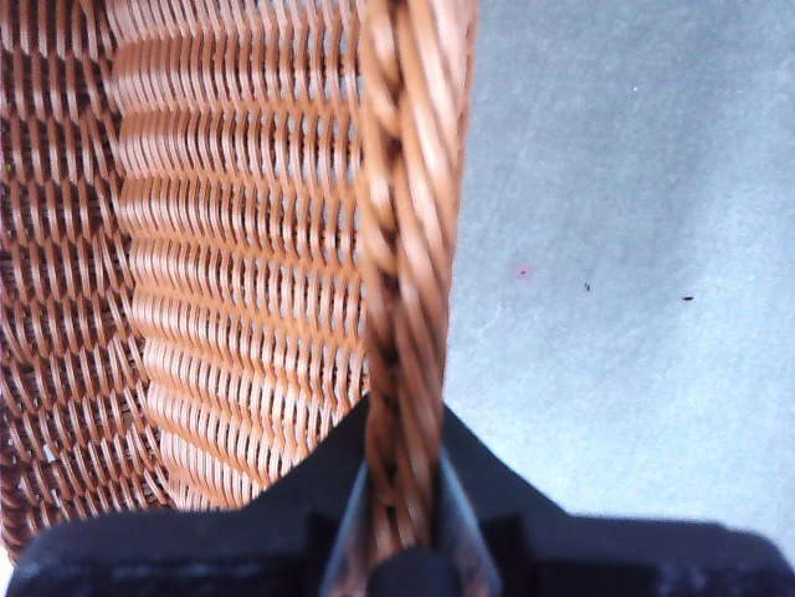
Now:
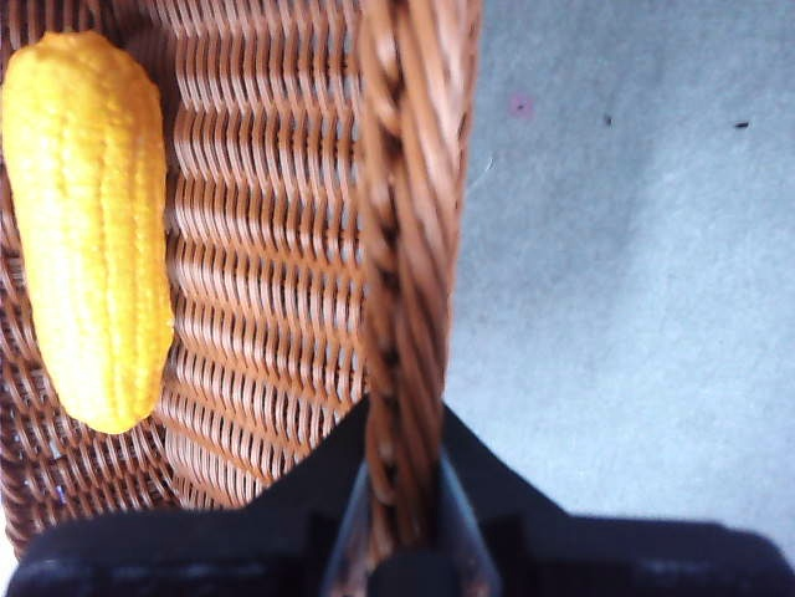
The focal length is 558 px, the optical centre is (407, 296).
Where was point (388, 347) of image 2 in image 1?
moved
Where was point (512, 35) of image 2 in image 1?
[518, 223]
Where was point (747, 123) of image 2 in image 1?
[692, 297]
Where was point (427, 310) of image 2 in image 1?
moved
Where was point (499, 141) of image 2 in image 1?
[507, 295]
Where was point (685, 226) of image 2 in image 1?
[648, 370]
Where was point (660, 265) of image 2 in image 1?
[630, 399]
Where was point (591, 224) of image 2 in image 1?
[576, 362]
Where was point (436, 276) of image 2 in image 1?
moved
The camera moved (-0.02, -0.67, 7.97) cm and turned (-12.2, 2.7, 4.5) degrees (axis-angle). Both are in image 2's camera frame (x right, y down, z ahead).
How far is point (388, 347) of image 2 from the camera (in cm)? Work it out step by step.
In image 1: it moved, so can't triangulate
Depth ~ 9.3 cm
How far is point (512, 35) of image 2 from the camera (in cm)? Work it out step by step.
In image 1: (518, 223)
Lens distortion: small
Without the rotation = (518, 223) rotated by (12.2, -2.7, -4.5) degrees = (485, 90)
Disparity in y = 90 - 35 = 55 px
Pixels from centre = 90 - 296 = -206 px
Depth = (focal length * move down - pixels from centre * move ahead) / disparity = (558 * (-0.67) - (-206) * 7.97) / 55 = (-373.86 - (-1641.82)) / 55 = 1267.96 / 55 = 23.1 cm
